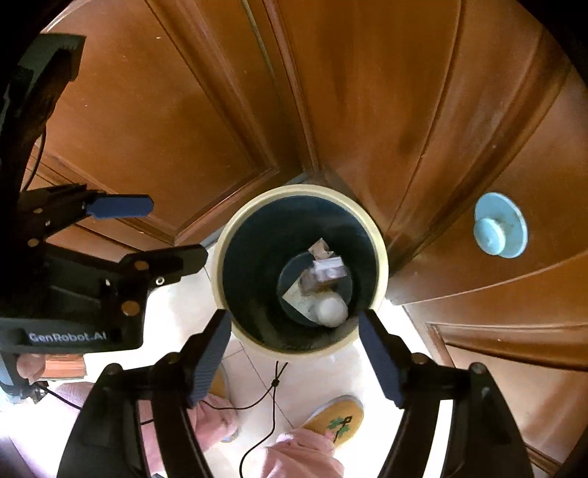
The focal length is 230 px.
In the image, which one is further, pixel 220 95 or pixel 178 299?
pixel 178 299

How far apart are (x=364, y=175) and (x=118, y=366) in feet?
0.901

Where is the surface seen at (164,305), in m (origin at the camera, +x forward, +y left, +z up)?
(0.550, 0.369, -0.149)

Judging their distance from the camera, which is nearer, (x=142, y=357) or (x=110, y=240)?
(x=110, y=240)

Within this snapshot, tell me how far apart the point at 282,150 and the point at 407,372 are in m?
0.428

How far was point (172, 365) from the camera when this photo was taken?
0.070 m

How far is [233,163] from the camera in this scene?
0.377 m

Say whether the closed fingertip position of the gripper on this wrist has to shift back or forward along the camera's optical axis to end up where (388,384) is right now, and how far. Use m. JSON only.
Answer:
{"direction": "back", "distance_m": 0.055}

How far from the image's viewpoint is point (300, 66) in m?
0.184

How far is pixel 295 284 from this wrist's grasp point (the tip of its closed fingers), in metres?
0.372

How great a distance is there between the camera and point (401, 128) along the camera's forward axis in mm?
131

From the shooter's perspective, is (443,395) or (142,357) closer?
(443,395)

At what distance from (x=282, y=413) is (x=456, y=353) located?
0.403 meters

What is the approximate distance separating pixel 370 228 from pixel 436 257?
0.117 meters

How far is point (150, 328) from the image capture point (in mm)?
533

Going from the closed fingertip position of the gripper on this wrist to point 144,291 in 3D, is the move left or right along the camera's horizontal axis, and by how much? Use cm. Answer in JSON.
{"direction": "left", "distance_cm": 8.0}

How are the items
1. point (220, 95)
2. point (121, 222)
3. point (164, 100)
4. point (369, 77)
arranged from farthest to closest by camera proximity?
1. point (121, 222)
2. point (220, 95)
3. point (164, 100)
4. point (369, 77)

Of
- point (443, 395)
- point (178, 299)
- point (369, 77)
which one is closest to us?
point (443, 395)

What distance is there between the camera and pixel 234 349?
50.3 cm

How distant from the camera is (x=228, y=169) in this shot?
0.384 metres

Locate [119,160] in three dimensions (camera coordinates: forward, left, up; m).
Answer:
(0.230, 0.251, 0.132)

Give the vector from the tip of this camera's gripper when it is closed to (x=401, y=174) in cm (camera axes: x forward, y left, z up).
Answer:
(4.1, -9.1, 10.3)

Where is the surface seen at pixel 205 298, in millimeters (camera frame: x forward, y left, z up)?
(539, 231, -119)

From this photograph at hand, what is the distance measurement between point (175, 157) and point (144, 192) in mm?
81

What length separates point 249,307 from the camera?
1.159ft

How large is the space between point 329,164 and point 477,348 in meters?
0.333

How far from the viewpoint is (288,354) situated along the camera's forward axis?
258mm
